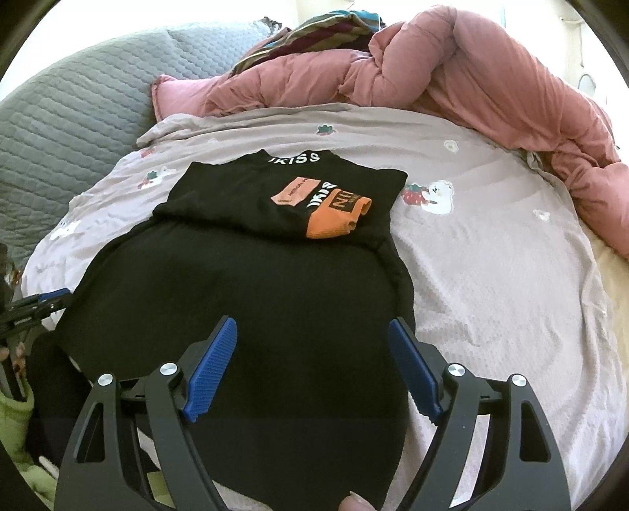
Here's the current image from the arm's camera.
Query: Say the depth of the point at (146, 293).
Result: 21.5cm.
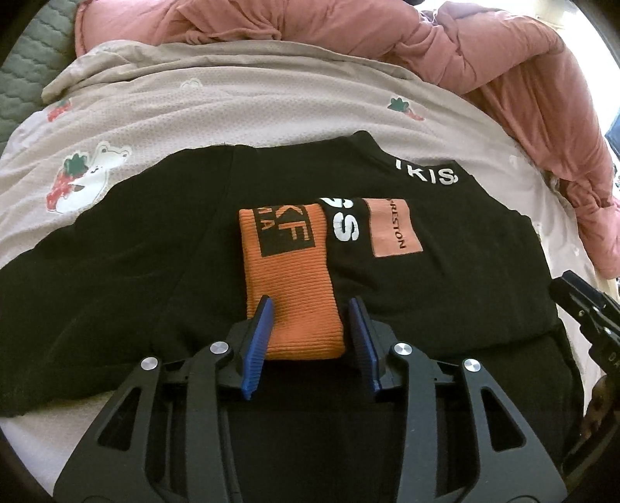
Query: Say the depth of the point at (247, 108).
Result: 20.8cm.
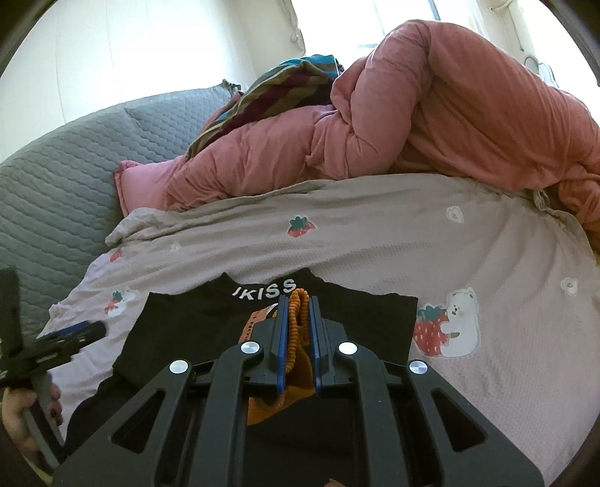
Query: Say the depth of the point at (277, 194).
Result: 50.4cm.
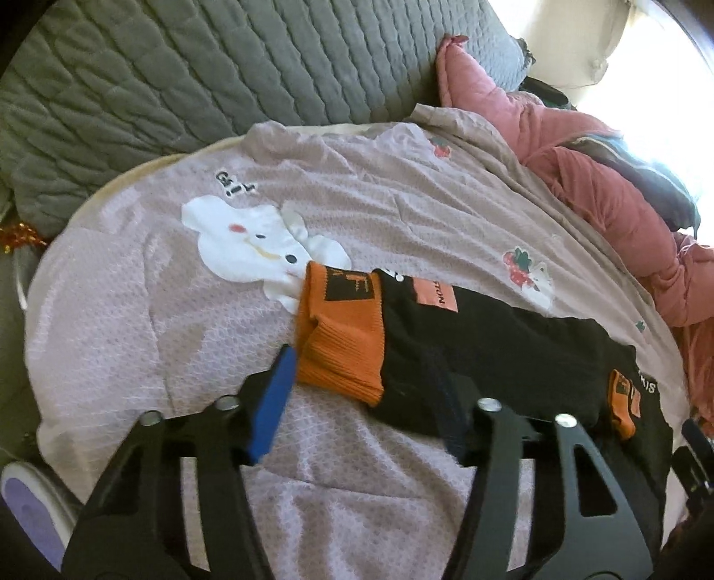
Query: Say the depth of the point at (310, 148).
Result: 25.1cm.
